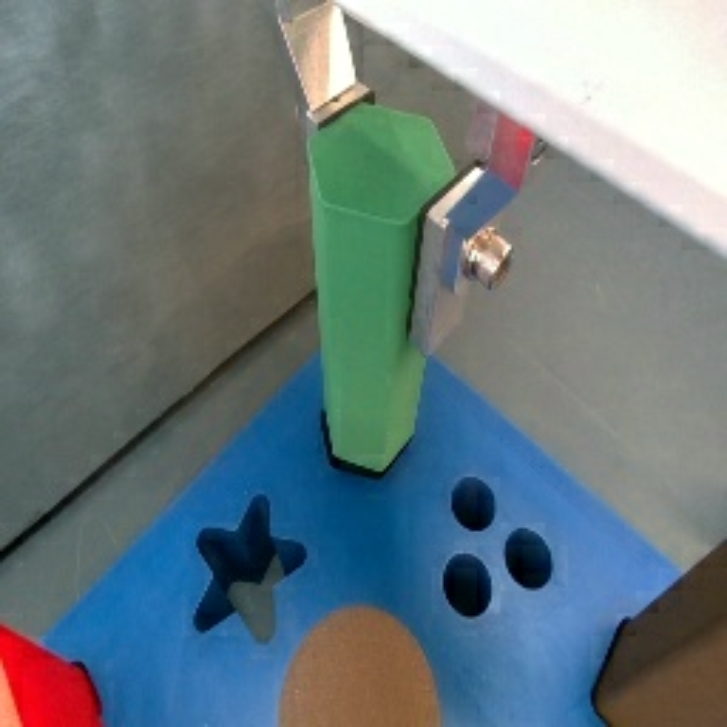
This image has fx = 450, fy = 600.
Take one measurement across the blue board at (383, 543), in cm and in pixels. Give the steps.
Actual size ≈ 20.7 cm
Opposite edges: (137, 543), (646, 543)
Size in pixels = 646 − 137 = 509 px
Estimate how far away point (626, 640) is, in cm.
15.0
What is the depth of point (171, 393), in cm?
27.3
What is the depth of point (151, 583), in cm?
17.6
